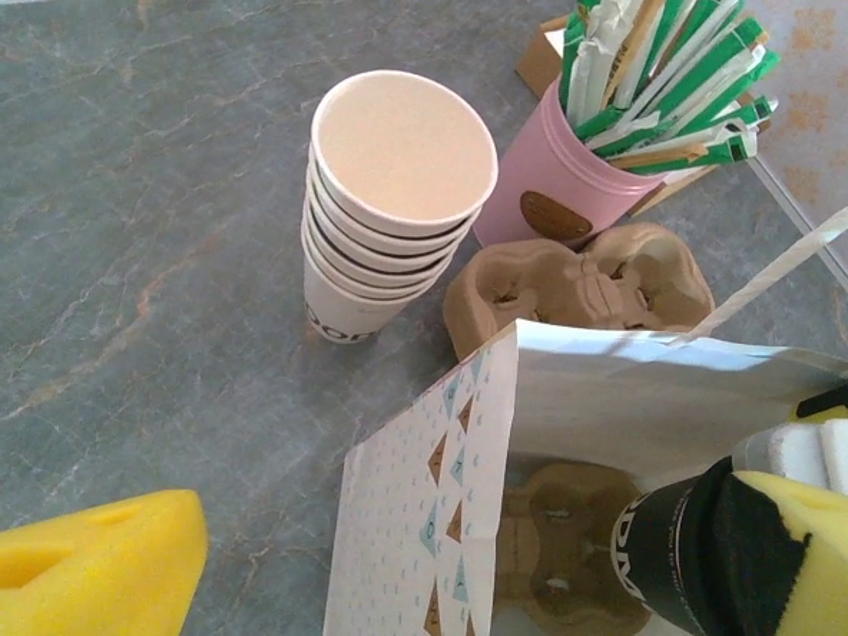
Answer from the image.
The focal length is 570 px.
(1) If someone said the camera shows the brown cup carrier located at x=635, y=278 on the gripper's left, would you agree or disagree?
A: disagree
B: agree
Solution: A
(2) From the camera's view, to which side is the gripper displaced from the brown cup carrier, left or right?
A: left
B: right
Solution: A
